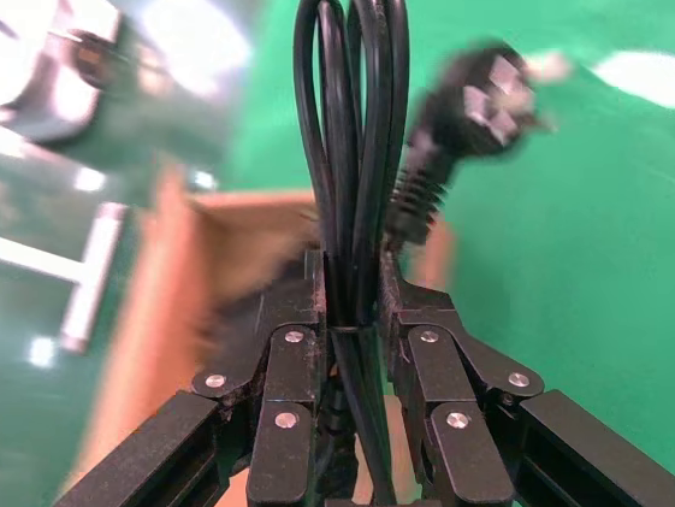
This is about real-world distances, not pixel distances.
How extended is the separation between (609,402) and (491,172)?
149 mm

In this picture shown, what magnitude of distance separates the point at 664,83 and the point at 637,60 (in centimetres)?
2.2

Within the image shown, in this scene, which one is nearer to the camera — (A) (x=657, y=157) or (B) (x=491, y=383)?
(B) (x=491, y=383)

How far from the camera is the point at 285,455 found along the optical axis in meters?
0.087

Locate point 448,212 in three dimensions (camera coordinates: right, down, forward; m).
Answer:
(0.071, -0.026, 0.341)

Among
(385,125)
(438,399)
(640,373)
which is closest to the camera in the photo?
(438,399)

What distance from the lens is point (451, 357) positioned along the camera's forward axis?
0.115 meters

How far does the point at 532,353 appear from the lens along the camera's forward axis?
0.290 meters

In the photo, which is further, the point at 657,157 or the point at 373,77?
the point at 657,157

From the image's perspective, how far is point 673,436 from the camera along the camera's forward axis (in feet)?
0.817

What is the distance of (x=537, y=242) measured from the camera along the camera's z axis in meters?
0.307

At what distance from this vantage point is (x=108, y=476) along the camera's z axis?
8.3 cm

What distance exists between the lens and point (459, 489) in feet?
0.270

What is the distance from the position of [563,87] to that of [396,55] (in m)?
0.232

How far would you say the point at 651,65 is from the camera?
303mm

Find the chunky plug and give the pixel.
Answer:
(485, 92)

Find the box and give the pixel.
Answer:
[170,284]

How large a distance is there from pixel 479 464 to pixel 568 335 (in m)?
0.222

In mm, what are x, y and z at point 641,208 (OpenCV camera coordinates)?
(163, -24, 284)
